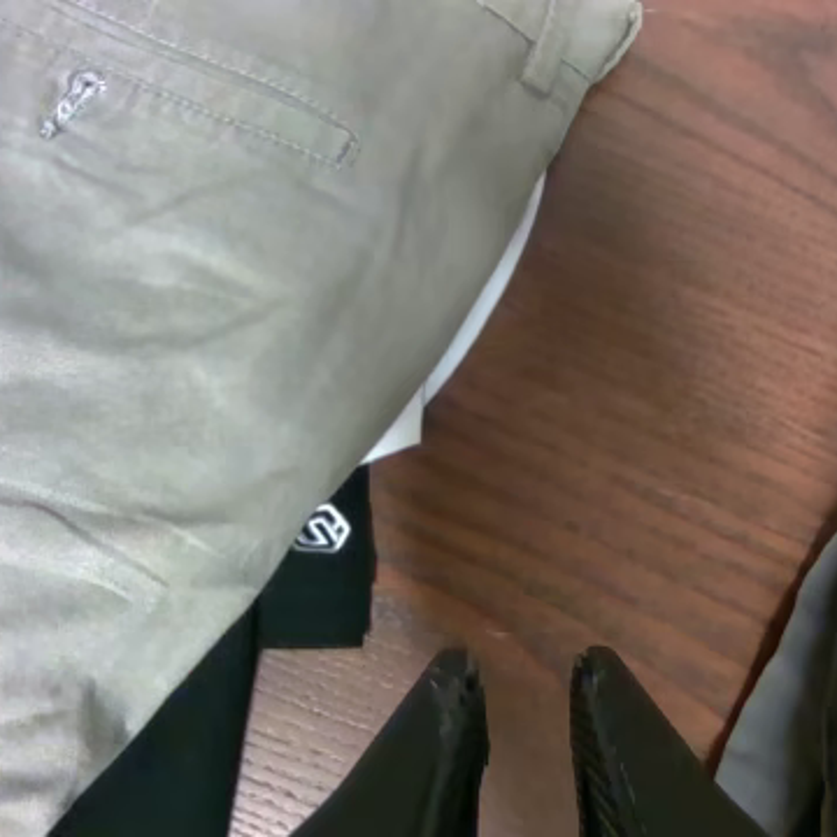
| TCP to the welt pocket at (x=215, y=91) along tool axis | 15.8 cm |
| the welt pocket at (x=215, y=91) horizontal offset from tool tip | left 8.8 cm |
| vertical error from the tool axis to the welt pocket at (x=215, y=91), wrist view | up 6.2 cm |
